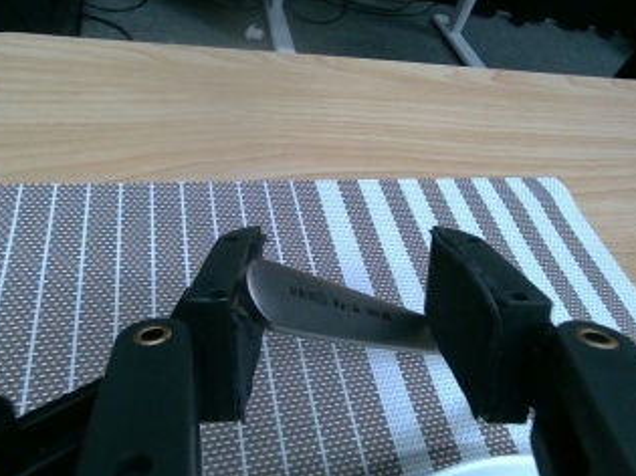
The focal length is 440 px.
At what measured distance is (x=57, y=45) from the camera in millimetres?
236

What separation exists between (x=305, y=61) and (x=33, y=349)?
223 millimetres

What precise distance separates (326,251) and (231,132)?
0.275 feet

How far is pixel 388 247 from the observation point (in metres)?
0.201

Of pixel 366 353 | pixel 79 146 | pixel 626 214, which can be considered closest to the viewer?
pixel 366 353

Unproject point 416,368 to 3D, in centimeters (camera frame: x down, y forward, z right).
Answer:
(5.0, 16.8, 3.7)

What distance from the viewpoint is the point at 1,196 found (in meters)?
0.171

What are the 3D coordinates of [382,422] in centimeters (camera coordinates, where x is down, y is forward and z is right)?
(6.4, 15.2, 2.2)

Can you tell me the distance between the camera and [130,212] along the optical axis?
0.592 ft

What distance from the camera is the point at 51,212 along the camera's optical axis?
0.564ft

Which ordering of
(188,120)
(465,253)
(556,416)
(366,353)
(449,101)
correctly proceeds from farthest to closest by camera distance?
(449,101) > (188,120) > (366,353) > (465,253) > (556,416)

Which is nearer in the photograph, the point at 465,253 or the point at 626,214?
the point at 465,253

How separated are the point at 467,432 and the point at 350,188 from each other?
11.9 cm

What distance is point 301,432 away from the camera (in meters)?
0.144

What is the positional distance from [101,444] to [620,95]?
425mm

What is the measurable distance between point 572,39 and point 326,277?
8.025 ft

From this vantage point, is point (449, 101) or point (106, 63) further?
point (449, 101)

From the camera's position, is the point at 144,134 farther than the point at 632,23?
No

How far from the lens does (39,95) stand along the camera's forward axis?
210 mm

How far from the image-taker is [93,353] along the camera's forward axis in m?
0.144

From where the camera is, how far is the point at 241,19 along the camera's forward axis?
1503mm

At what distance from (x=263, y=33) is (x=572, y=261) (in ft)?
4.819

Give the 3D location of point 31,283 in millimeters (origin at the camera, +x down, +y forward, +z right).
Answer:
(16, 153, -103)
